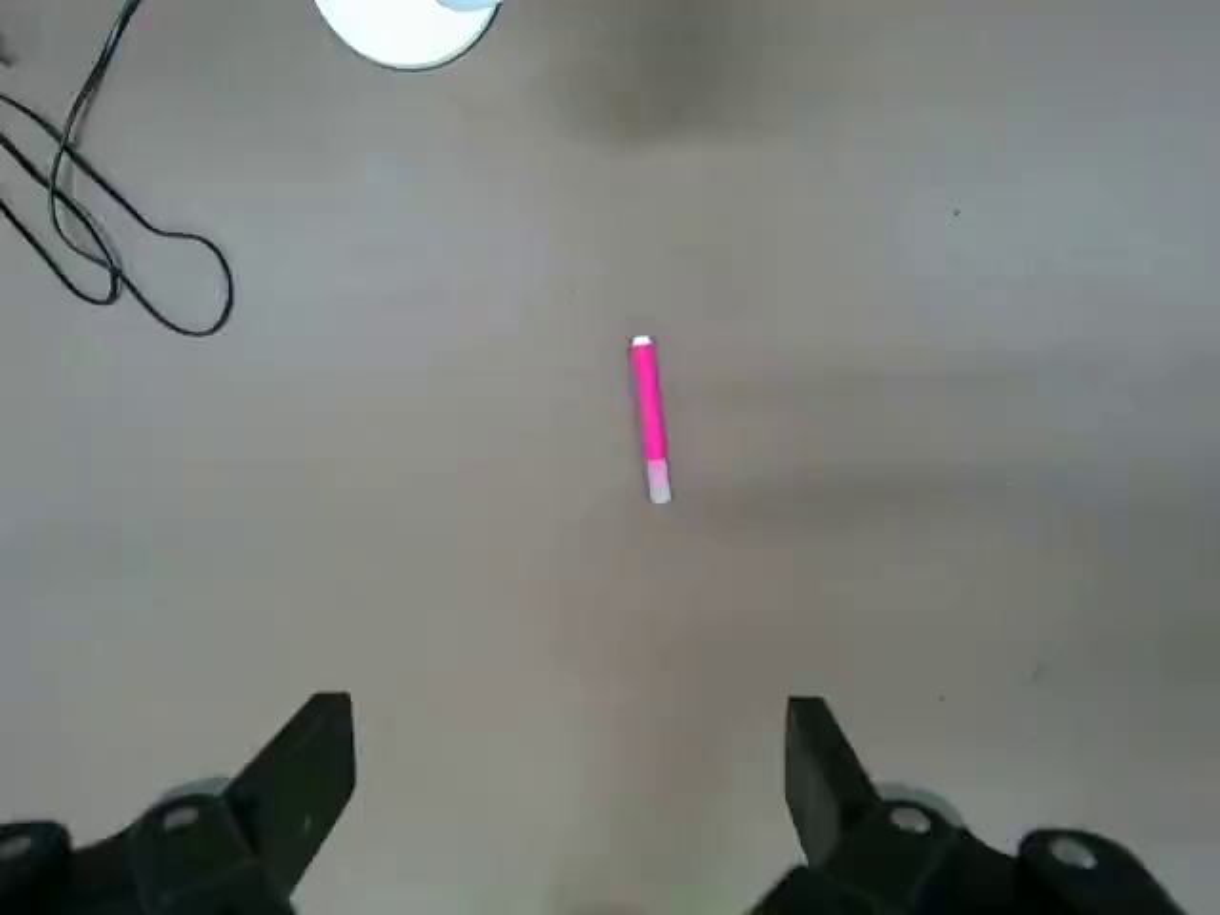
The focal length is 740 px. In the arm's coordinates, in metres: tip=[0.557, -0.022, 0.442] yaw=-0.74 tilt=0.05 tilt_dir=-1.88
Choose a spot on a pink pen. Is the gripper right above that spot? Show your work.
Pink pen: pixel (650, 414)
Where the gripper would land: (600, 434)
Error right in the image ~ 0.040 m
Error up in the image ~ 0.017 m
Image right, in the arm's axes = (cos(yaw), sin(yaw)) = (cos(-0.74), sin(-0.74)) = (0.738, -0.674)
Image up, in the arm's axes = (-sin(yaw), cos(yaw)) = (0.674, 0.738)
Move = error right * image right + error up * image up = 0.040 * (0.738, -0.674) + 0.017 * (0.674, 0.738) = (0.041, -0.014) m
Target = tip + move = (0.557, -0.022) + (0.041, -0.014) = (0.598, -0.036) m
Distance to move = sqrt(0.041**2 + (-0.014)**2) = 0.043 m
Lined up (within 0.02 m)? 0.043 >= 0.02, so no
